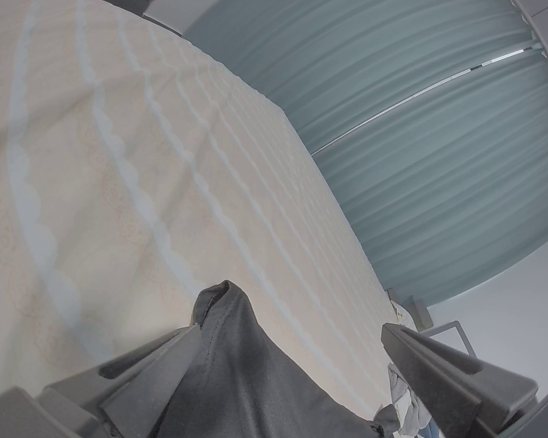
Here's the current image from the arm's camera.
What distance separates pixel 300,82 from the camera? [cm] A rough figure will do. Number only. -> 122
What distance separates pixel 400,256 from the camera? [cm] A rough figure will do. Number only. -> 136
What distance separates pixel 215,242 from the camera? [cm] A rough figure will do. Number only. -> 18
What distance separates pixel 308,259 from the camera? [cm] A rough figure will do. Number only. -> 34
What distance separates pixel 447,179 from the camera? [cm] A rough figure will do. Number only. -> 109
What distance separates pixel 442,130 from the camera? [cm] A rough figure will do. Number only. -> 101
